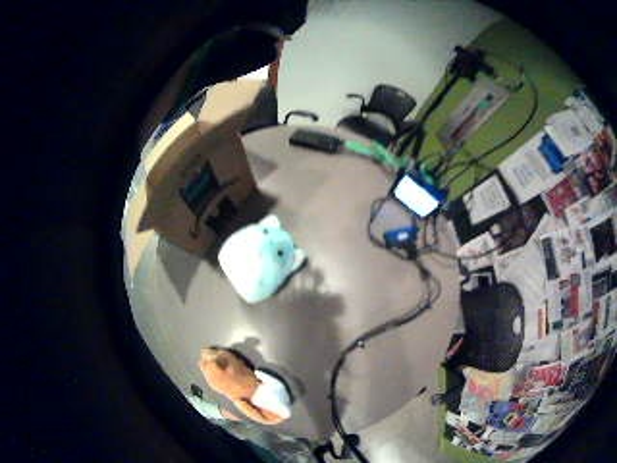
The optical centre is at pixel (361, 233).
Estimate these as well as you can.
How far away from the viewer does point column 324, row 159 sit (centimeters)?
44.7 centimeters
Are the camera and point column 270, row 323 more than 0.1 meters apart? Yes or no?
yes
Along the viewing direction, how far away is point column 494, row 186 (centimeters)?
67.9 centimeters
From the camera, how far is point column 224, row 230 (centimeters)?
27.1 centimeters
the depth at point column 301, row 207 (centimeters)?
35.8 centimeters
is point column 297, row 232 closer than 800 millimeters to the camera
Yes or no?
yes
